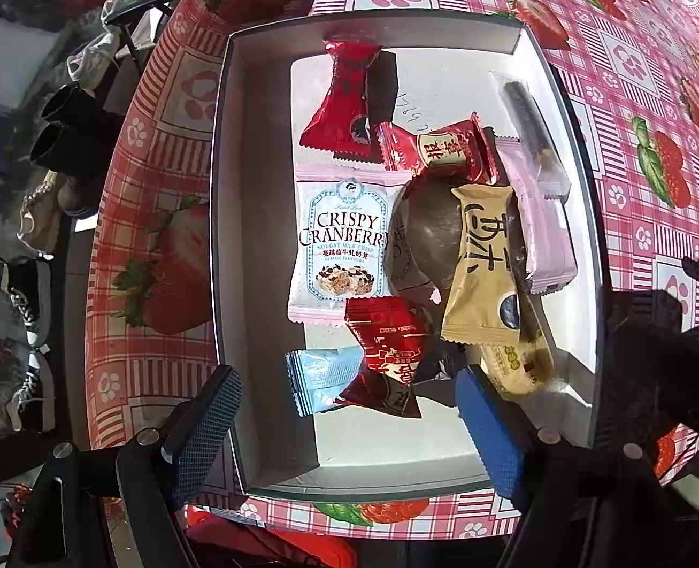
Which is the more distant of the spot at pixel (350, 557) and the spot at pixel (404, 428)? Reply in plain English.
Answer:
The spot at pixel (350, 557), I'd say.
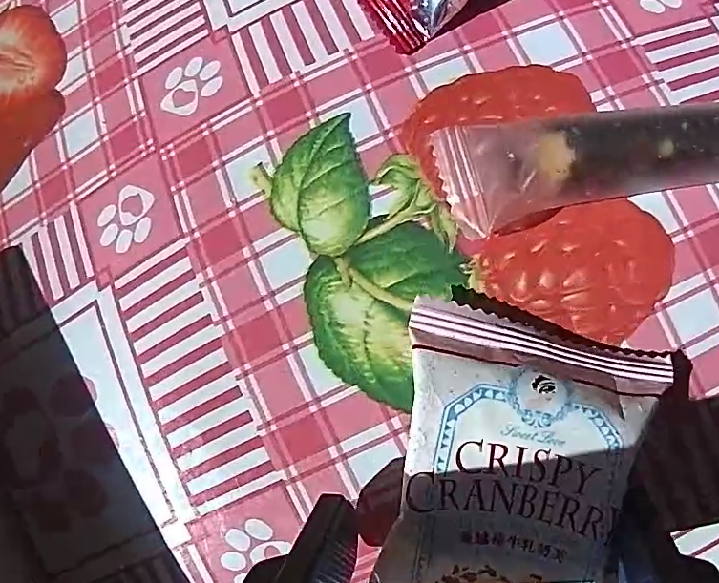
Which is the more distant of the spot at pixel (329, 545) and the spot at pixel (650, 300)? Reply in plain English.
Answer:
The spot at pixel (650, 300), I'd say.
